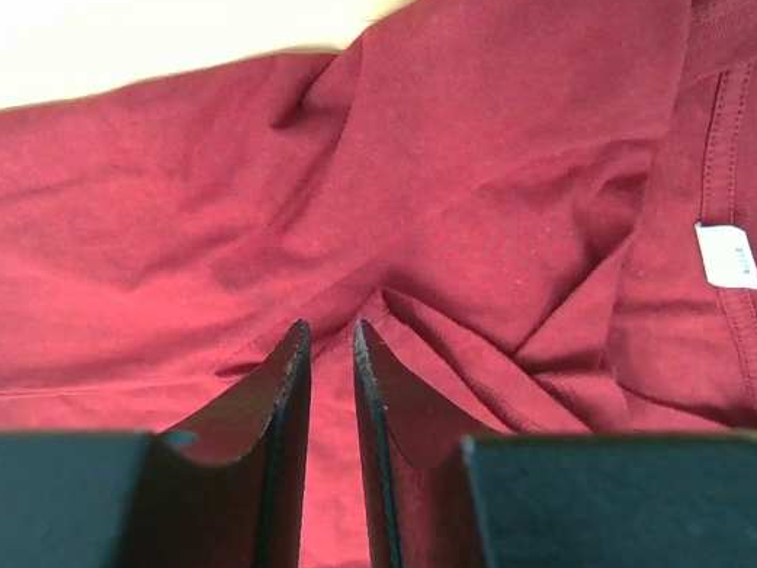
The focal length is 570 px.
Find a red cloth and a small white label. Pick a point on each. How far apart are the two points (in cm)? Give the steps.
Red cloth: pixel (486, 179), depth ≈ 21.4 cm
Small white label: pixel (725, 244), depth ≈ 21.1 cm
Offset across the image ≈ 9.5 cm
Depth offset = 21.4 - 21.1 = 0.3 cm
Total distance = sqrt(offset across the image^2 + depth offset^2) = sqrt(9.5^2 + 0.3^2) = 9.5 cm
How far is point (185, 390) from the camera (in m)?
0.29
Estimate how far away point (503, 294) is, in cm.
23.6
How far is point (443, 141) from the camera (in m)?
0.20
